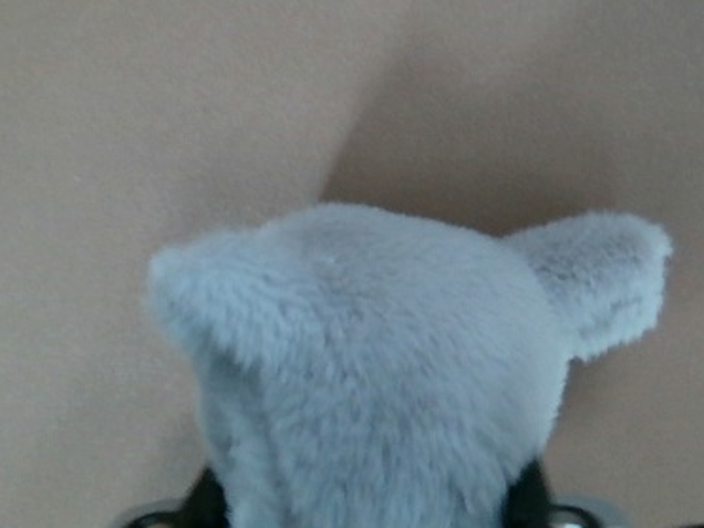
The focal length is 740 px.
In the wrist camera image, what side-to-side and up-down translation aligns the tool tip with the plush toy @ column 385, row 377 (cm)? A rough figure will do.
0 centimeters right, then 3 centimeters up.
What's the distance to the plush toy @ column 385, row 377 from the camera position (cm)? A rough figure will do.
12 centimeters.
